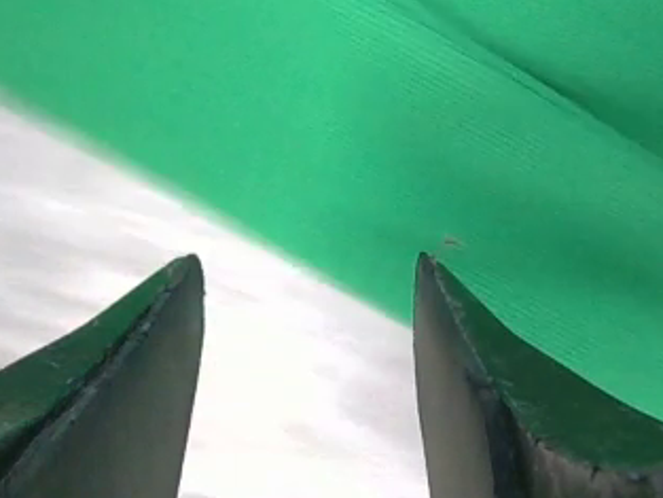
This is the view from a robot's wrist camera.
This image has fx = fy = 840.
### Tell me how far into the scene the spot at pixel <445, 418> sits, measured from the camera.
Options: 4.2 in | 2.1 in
4.2 in

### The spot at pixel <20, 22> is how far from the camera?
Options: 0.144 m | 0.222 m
0.222 m

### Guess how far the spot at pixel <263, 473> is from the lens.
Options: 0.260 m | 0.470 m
0.260 m

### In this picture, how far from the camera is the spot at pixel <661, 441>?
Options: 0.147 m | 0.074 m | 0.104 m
0.074 m

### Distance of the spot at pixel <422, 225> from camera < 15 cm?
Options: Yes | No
No

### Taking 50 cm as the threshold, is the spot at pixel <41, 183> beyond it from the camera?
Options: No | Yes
No

